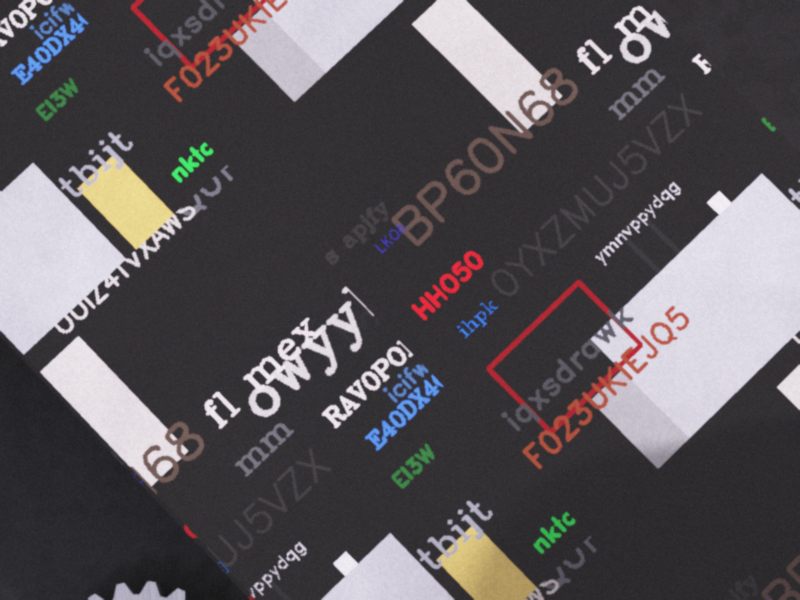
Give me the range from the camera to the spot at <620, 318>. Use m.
0.548

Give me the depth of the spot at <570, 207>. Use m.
0.553

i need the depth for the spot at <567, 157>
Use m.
0.555

